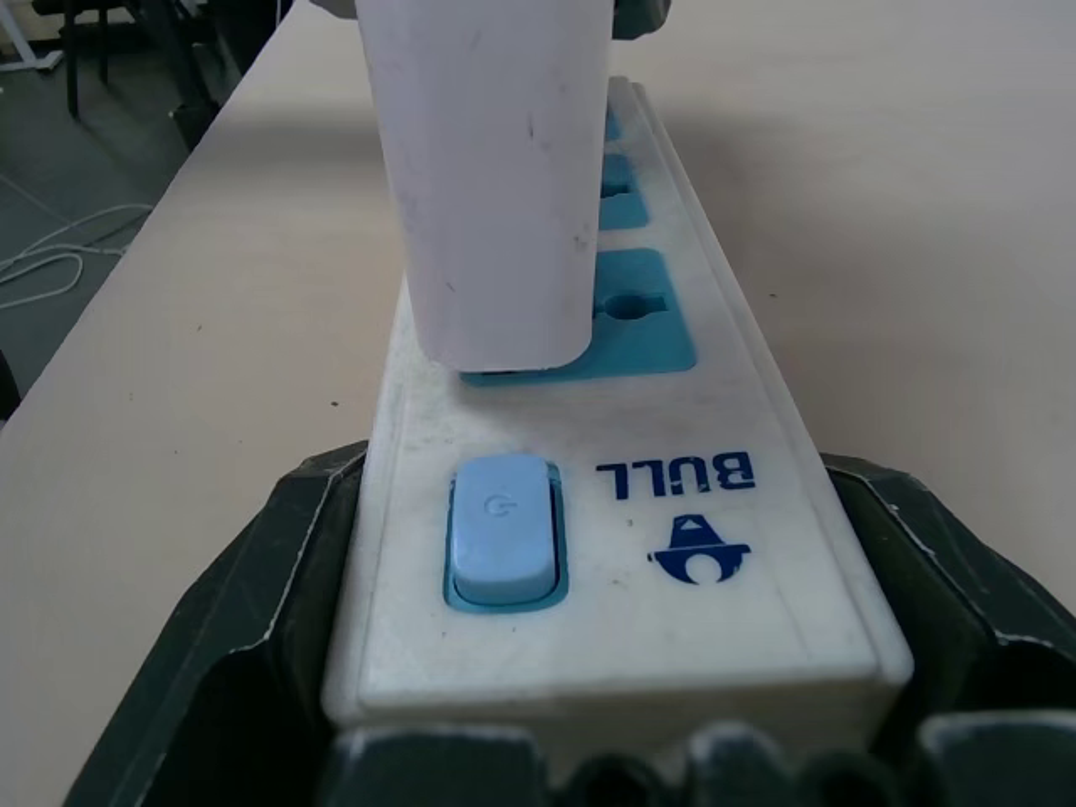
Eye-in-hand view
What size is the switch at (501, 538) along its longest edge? That's around 0.016 meters.
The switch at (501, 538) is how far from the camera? It's 0.066 meters away.
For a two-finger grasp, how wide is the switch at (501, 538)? Somewhere near 0.010 meters.
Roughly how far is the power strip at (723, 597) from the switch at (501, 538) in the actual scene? 0.022 meters
